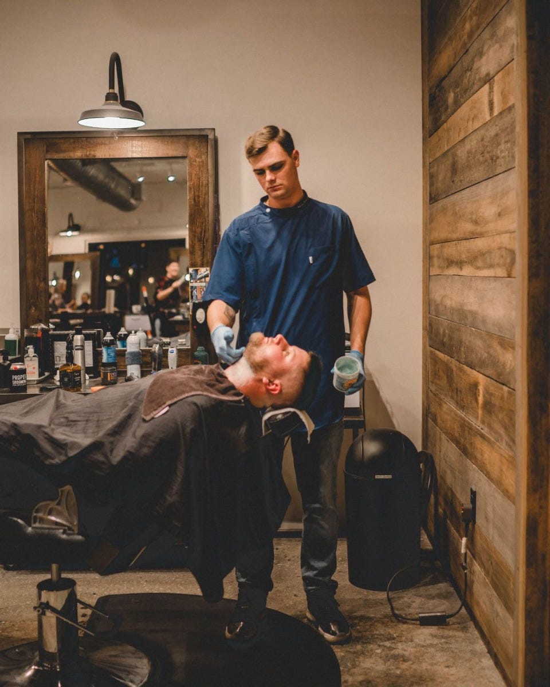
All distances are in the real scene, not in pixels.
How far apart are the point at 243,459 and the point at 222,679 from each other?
74 cm

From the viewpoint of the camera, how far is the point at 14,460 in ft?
5.93

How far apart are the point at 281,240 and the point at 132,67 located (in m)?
1.41

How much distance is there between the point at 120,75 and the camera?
3242mm

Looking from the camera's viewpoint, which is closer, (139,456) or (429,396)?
(139,456)

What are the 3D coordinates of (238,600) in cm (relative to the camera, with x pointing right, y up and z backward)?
(-12, -86, -239)

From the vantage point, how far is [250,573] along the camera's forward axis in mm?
2340

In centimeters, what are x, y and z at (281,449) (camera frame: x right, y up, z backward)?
(2, -33, -223)

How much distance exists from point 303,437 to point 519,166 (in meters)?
1.13

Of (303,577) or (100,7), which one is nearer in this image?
(303,577)

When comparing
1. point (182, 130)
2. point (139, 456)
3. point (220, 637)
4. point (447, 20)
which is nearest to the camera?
point (139, 456)

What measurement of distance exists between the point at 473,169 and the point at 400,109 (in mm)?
985

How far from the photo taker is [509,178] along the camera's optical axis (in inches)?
81.0

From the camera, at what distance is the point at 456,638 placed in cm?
240

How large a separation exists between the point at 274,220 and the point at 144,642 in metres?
1.49

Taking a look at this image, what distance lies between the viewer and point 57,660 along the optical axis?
2.05 metres

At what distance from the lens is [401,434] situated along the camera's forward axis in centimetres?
286

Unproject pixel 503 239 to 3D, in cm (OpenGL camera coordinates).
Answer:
(68, 31, -211)

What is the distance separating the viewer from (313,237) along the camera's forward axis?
8.28 ft

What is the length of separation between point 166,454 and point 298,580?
139 cm

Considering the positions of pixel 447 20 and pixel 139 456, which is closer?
pixel 139 456

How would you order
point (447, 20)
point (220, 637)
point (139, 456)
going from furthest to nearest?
point (447, 20), point (220, 637), point (139, 456)

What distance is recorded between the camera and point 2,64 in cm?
336
